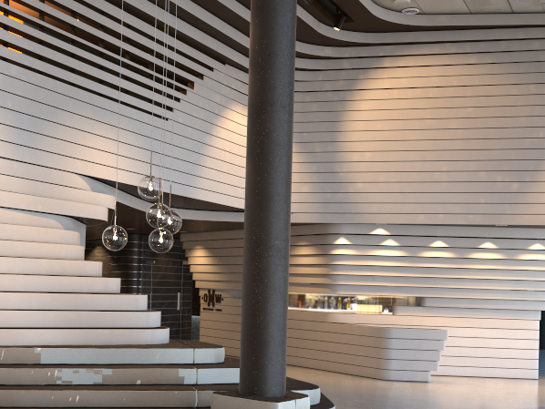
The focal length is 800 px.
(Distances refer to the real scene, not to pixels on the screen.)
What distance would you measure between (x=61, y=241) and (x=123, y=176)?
5.93 ft

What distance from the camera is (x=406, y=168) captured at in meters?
14.2

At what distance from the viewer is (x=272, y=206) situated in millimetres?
6422

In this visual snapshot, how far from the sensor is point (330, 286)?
15.0 m

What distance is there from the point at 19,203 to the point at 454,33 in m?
8.42

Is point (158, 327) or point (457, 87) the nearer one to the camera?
point (158, 327)

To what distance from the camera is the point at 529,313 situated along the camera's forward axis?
15185mm

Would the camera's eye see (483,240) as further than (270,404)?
Yes

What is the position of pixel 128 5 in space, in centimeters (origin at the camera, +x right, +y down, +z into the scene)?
(-191, -263, 1075)

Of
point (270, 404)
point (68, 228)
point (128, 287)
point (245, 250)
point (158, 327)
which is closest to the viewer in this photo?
point (270, 404)

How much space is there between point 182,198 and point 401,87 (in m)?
4.49

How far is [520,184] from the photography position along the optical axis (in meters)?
13.8

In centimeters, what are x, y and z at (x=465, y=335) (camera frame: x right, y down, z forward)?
(353, 243, 1511)

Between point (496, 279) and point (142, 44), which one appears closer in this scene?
point (142, 44)

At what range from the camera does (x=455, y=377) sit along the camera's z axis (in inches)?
584

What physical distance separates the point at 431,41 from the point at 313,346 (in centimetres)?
586

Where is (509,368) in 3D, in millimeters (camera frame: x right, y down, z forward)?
(4334, 3037, 15149)

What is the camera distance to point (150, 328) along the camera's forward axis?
871 centimetres

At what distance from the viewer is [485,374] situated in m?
15.1

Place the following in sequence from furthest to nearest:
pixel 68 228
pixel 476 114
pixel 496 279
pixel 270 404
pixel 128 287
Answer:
pixel 128 287
pixel 496 279
pixel 476 114
pixel 68 228
pixel 270 404

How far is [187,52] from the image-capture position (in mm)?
12329

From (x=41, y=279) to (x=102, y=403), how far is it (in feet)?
5.20

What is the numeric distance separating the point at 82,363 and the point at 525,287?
9.64 meters
